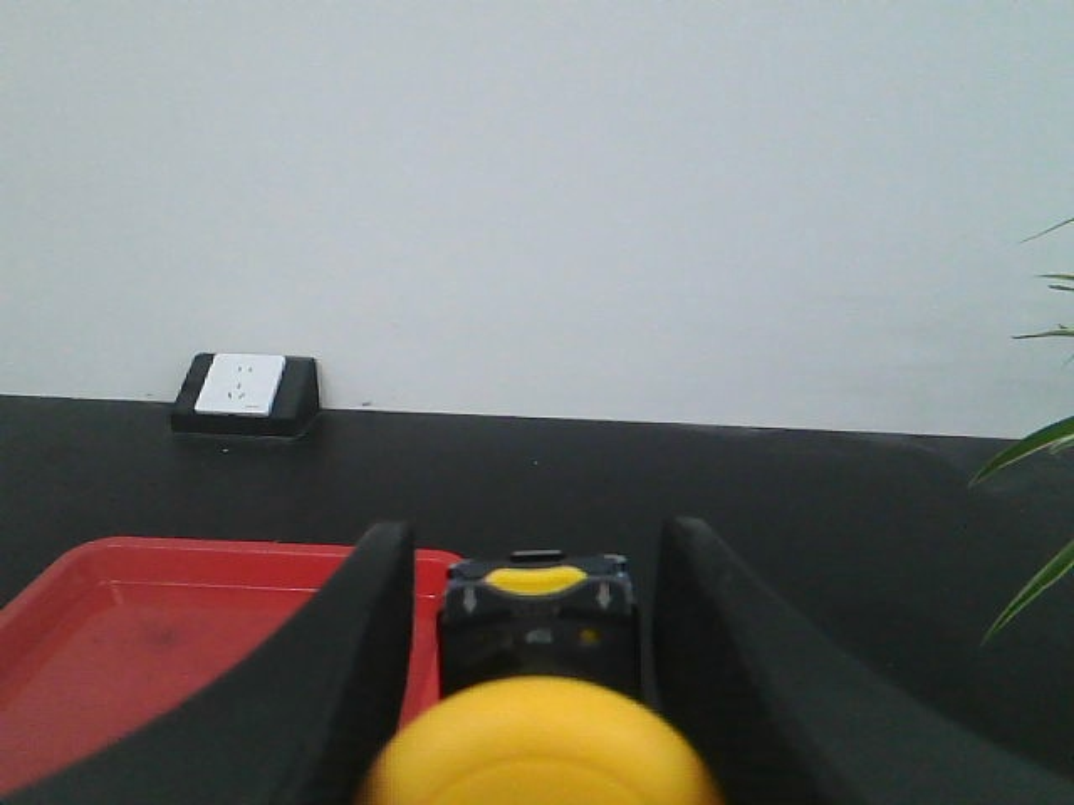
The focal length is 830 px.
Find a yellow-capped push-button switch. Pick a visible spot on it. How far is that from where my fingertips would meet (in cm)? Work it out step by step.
Where the fingertips would meet: at (538, 582), depth ≈ 12.0 cm
Yellow-capped push-button switch: at (512, 579), depth ≈ 11.1 cm
Ahead = object depth - fingertip depth = 11.1 - 12.0 = -0.9 cm
Right of the fingertips ≈ -0.3 cm
Down from the fingertips ≈ -0.3 cm
Total distance = sqrt(ahead^2 + right^2 + down^2) = sqrt((-0.9)^2 + (-0.3)^2 + (-0.3)^2) = 1.0 cm
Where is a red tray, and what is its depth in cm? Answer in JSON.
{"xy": [131, 621], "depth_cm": 63.9}
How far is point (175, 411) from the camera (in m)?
0.965
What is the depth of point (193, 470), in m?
0.883
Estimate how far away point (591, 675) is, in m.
0.103
